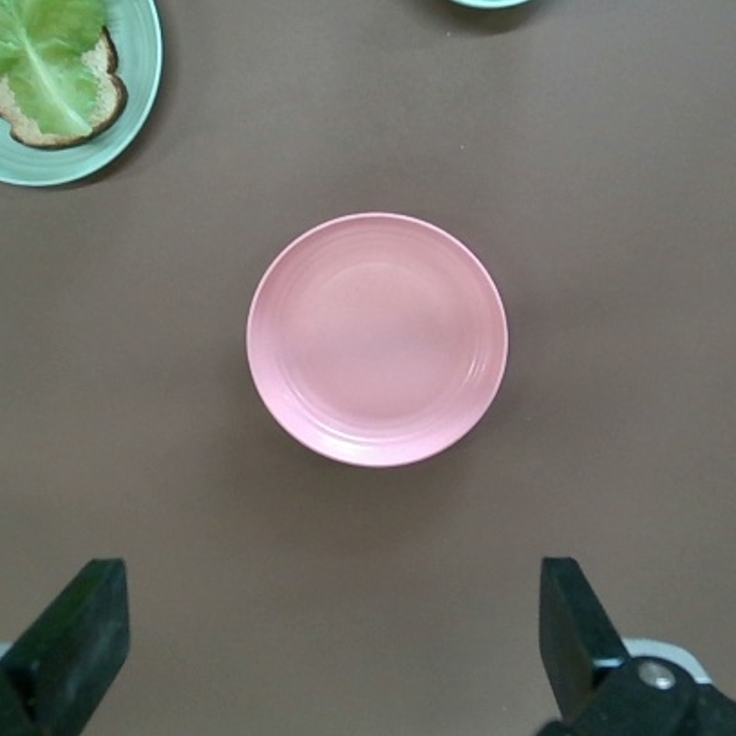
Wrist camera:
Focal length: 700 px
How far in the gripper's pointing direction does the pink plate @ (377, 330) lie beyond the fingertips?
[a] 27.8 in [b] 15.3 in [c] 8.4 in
b
